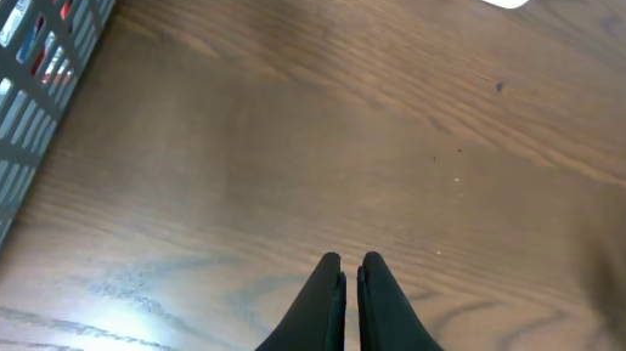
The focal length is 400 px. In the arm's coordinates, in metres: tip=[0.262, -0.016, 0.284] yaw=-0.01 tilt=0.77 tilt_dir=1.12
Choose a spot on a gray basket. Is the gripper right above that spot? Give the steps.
Gray basket: pixel (26, 40)
Spot straight below the gripper: (223, 235)
Error right in the image ≈ -0.114 m
Error up in the image ≈ 0.094 m
Image right, in the arm's axes = (cos(yaw), sin(yaw)) = (cos(-0.01), sin(-0.01)) = (1.000, -0.010)
Image up, in the arm's axes = (-sin(yaw), cos(yaw)) = (0.010, 1.000)
Move = error right * image right + error up * image up = -0.114 * (1.000, -0.010) + 0.094 * (0.010, 1.000) = (-0.113, 0.095) m
Target = tip + move = (0.262, -0.016) + (-0.113, 0.095) = (0.149, 0.079) m
Length of the move = sqrt((-0.113)^2 + 0.095^2) = 0.148 m
Lined up (within 0.02 m)? 0.148 >= 0.02, so no
